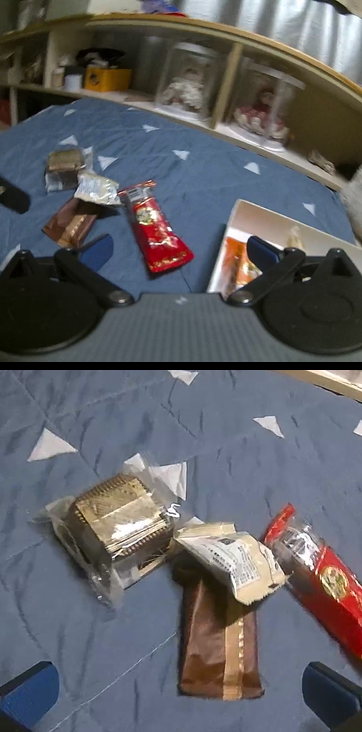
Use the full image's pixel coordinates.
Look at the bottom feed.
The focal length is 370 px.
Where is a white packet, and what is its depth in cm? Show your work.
Location: (236, 565)
Opposite edges: (202, 525), (272, 593)
Apparent size = √((272 − 202)² + (593 − 525)²) = 98 px
Real size ≈ 6.3 cm
Distance = focal length × real size ÷ apparent size = 370 × 6.3 ÷ 98 = 23.8 cm
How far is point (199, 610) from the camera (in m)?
0.23
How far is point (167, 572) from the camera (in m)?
0.25
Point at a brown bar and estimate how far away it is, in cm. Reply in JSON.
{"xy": [219, 649], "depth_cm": 22.1}
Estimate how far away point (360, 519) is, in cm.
32.8
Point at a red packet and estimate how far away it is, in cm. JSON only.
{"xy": [335, 587], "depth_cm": 24.7}
